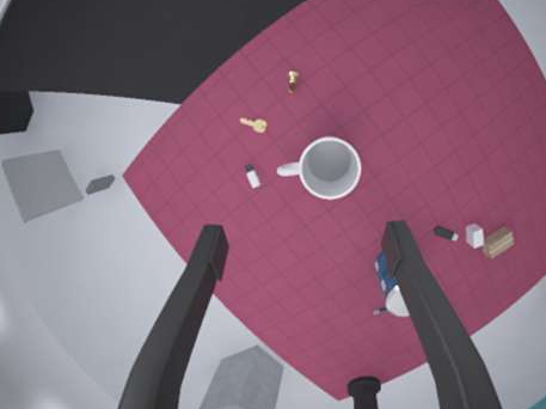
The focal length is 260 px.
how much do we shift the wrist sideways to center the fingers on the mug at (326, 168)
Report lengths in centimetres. 3.9 centimetres right to line up with the mug at (326, 168).
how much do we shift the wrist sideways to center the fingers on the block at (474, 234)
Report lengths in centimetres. 30.8 centimetres right to line up with the block at (474, 234).
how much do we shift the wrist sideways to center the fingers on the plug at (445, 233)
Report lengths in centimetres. 25.7 centimetres right to line up with the plug at (445, 233).
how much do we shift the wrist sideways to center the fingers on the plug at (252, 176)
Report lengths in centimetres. 8.3 centimetres left to line up with the plug at (252, 176).
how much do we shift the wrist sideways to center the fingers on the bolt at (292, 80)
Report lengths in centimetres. 1.5 centimetres left to line up with the bolt at (292, 80).
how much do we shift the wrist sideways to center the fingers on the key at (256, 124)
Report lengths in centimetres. 7.6 centimetres left to line up with the key at (256, 124).
